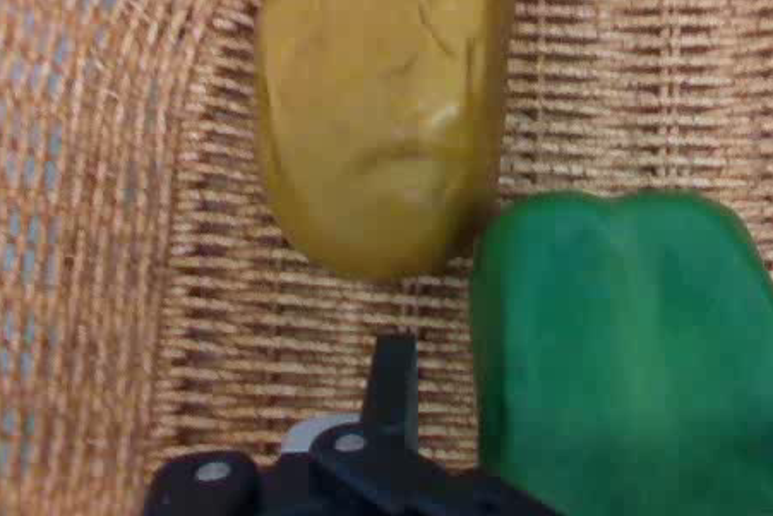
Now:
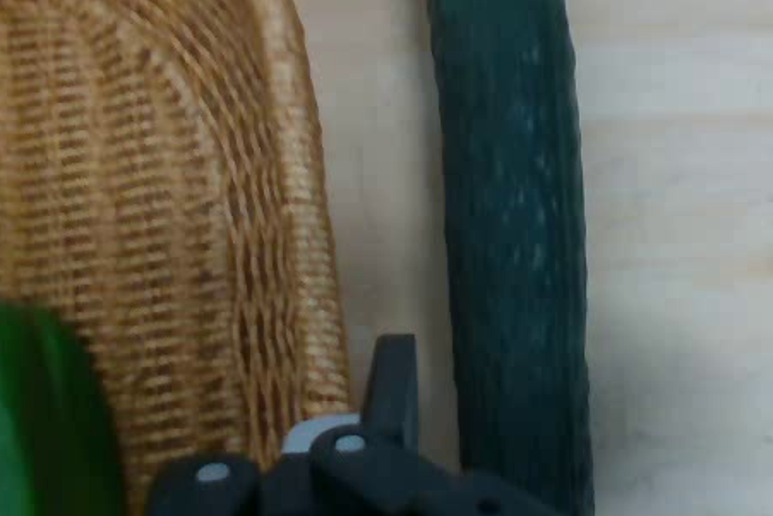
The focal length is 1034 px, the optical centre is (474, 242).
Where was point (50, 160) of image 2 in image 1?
[668, 45]
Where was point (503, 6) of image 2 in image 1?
out of view
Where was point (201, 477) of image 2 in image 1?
on the gripper
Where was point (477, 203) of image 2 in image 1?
out of view
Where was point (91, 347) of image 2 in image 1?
hidden
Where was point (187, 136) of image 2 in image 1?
out of view
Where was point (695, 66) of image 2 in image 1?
out of view
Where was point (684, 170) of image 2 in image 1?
out of view
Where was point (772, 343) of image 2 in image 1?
out of view
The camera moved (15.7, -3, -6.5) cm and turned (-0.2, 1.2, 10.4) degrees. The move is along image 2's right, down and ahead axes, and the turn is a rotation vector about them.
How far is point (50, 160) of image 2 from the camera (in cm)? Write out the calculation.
Match in image 1: (668, 45)
Lens distortion: small
With the camera's turn undone = (668, 45) rotated by (0.2, -1.2, -10.4) degrees = (607, 12)
Shift in x = 607 - 50 = 557 px
Pixels from centre = 607 - 474 = 133 px
Depth = (focal length * move right - pixels from centre * move ahead) / shift = (1034 * 15.7 - 133 * (-6.5)) / 557 = (16233.8 - (-864.5)) / 557 = 17098.3 / 557 = 30.7 cm
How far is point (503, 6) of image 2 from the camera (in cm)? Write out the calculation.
Match in image 1: out of view, so can't triangulate
Depth: about 27.0 cm
